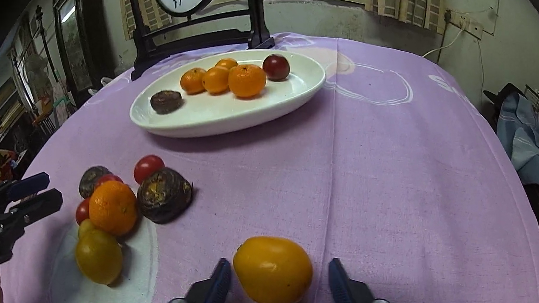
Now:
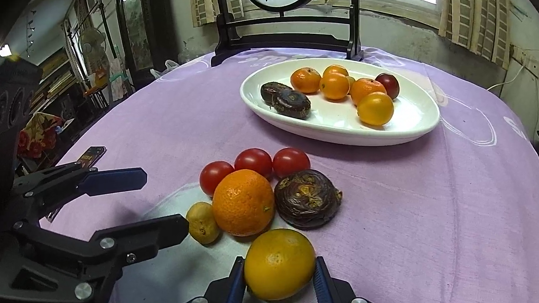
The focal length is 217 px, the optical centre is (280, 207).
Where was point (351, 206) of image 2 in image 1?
[205, 194]
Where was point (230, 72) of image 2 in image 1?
[142, 85]
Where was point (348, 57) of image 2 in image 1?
[250, 47]
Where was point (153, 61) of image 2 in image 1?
[92, 80]
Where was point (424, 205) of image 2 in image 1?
[289, 178]
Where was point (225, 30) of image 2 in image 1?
[142, 43]
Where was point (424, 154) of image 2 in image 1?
[306, 125]
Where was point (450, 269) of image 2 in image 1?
[318, 246]
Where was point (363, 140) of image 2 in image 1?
[217, 128]
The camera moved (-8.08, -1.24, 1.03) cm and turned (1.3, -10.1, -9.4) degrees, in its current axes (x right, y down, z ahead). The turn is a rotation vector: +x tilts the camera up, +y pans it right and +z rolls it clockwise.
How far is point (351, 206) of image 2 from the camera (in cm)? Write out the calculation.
Match in image 1: (205, 194)
Lens distortion: small
Without the rotation = (205, 194) rotated by (-1.3, 10.1, 9.4) degrees = (248, 191)
Shift in x = 248 - 351 = -103 px
Pixels from centre = 248 - 280 = -32 px
Depth = (focal length * move right - pixels from centre * move ahead) / shift = (217 * (-8.08) - (-32) * 1.03) / (-103) = (-1753.36 - (-32.96)) / (-103) = -1720.4 / (-103) = 16.7 cm
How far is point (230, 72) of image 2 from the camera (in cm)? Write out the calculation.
Match in image 1: (142, 85)
Lens distortion: too large to triangulate
Estimated depth ~ 36.9 cm
